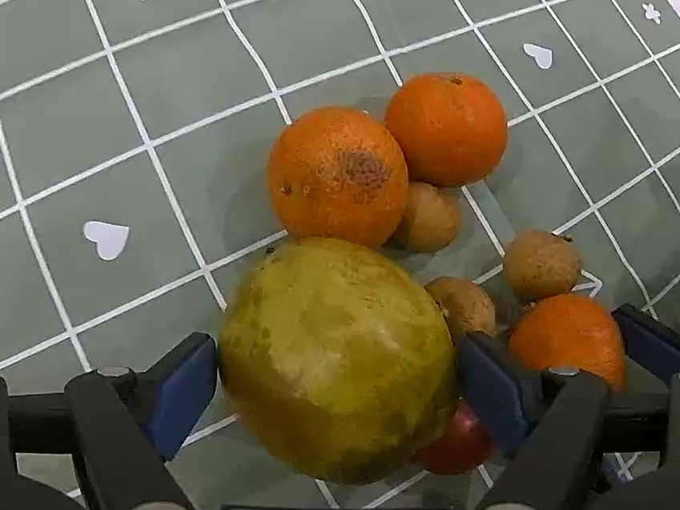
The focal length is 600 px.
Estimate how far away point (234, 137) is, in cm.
21.2
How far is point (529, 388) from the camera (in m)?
0.103
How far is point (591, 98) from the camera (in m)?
0.255
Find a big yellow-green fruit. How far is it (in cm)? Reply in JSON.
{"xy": [335, 352], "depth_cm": 12.9}
